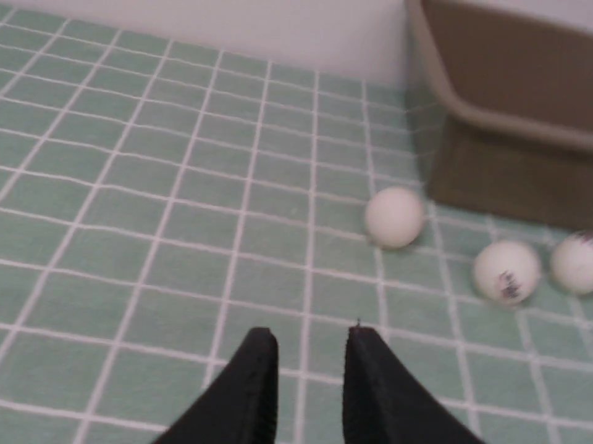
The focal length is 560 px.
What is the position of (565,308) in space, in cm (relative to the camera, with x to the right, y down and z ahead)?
(18.5, 5.9, 38.3)

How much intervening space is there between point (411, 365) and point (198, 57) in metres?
0.365

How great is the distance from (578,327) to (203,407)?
35.4cm

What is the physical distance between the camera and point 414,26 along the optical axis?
449 mm

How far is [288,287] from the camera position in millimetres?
336

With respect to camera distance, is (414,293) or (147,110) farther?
(147,110)

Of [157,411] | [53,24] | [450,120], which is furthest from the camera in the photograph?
[53,24]

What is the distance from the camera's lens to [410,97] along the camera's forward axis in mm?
531

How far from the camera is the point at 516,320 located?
0.362 m

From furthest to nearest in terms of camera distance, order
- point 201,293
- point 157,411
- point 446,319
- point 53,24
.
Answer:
point 53,24 → point 446,319 → point 201,293 → point 157,411

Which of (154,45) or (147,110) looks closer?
(147,110)

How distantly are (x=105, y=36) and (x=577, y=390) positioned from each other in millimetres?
485

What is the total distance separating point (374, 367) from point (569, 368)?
29.8cm

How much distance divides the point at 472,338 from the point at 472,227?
0.372ft

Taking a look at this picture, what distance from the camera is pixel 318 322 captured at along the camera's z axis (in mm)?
321

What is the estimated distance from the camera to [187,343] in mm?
289

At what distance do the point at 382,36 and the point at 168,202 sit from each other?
0.297 m

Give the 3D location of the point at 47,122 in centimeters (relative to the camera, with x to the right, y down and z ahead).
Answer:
(-17.9, -7.2, 40.6)

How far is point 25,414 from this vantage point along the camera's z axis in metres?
0.242

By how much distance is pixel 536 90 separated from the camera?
1.779 ft

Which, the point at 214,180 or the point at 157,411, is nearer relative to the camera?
the point at 157,411

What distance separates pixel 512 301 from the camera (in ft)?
1.167

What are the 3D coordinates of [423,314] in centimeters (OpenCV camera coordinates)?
(7.9, 5.8, 34.6)
